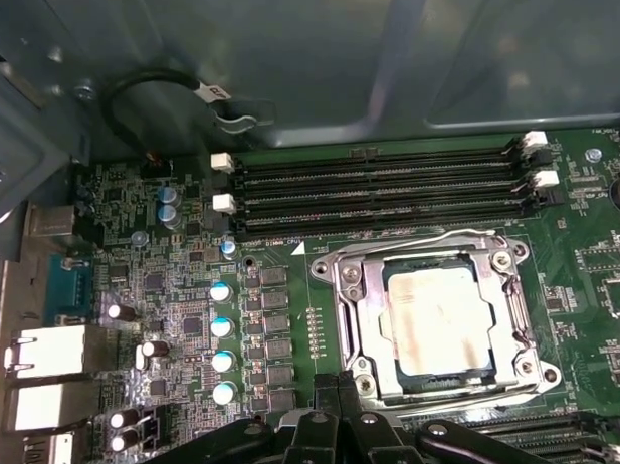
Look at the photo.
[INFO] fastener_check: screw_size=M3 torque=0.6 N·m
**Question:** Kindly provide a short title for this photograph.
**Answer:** Open Computer Case Above a Gripper

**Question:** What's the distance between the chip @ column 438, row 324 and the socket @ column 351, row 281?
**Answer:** 1.6 inches

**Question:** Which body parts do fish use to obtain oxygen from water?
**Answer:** Fish use their gills to obtain oxygen from water.

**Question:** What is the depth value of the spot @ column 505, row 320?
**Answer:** 6.7 inches

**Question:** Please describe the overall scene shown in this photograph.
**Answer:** The photograph shows a green circuit board mounted inside a grey metal case. A silver square component sits in a metal frame, with long black slots above it and connectors along the left side. Black gripper parts are visible at the bottom edge.

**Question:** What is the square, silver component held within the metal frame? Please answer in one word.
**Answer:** Processor

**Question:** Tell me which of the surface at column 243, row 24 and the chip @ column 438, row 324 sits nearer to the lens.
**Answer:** the surface at column 243, row 24

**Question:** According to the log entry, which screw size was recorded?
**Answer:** M3

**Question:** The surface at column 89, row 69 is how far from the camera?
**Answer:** 5.4 inches

